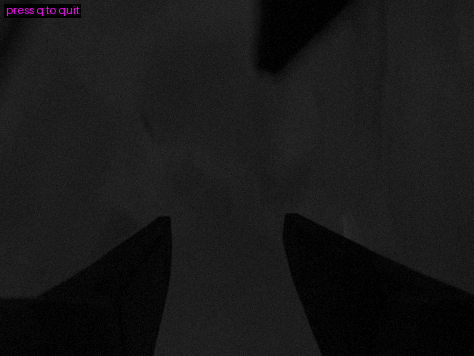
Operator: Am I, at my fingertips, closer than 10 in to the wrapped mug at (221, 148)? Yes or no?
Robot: Yes
